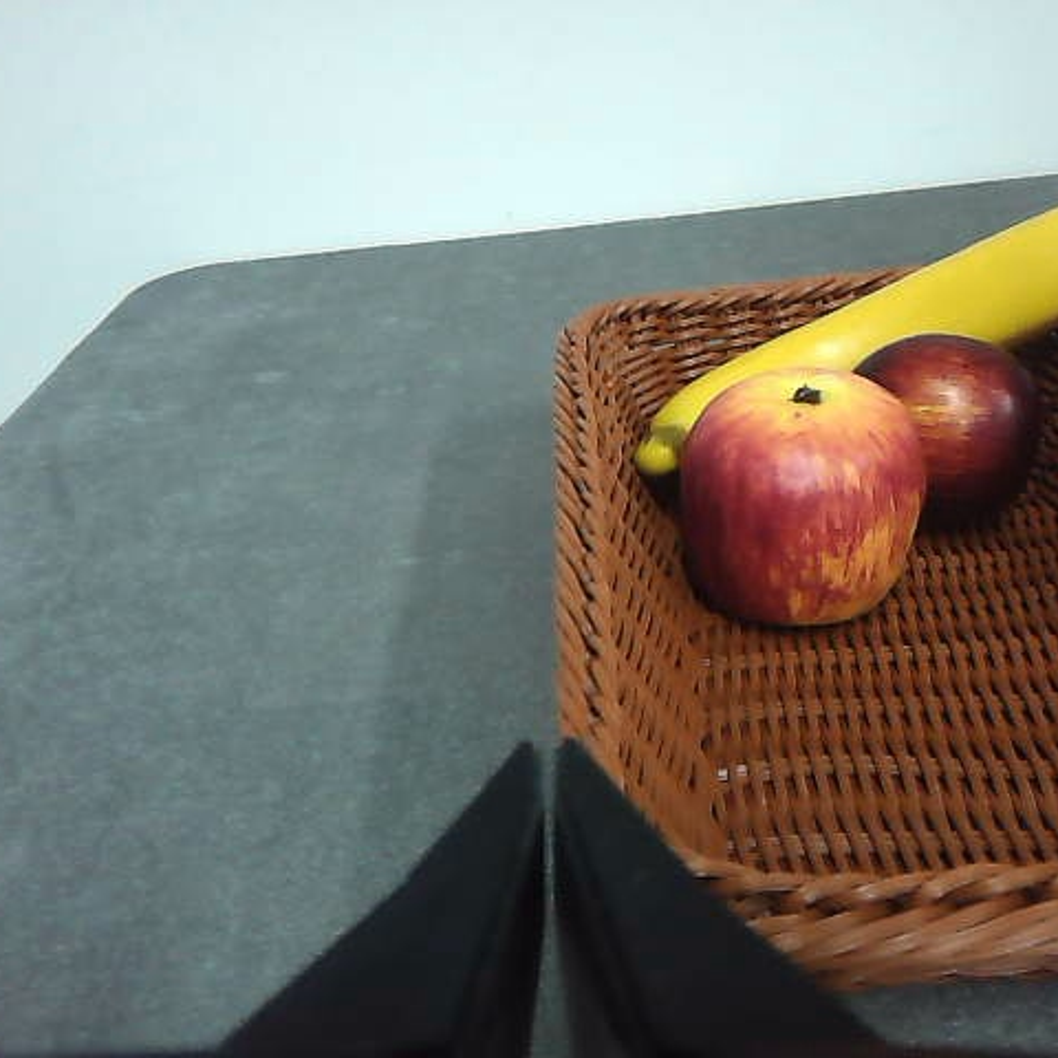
In the photo, is the yellow banana right or left of the red-yellow apple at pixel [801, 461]?
Right.
Compared with the red-yellow apple, is the wicker basket at pixel [970, 781] further right or left in the photo?
Right.
Looking at this image, is the red-yellow apple too wide for a gripper whose fingers open to 1.5 inches?
Yes.
As seen in the frame, should the yellow banana be carried up or down to reach the wicker basket at pixel [970, 781]?
Down.
On screen, must the red-yellow apple move down or up to reach the yellow banana?
Up.
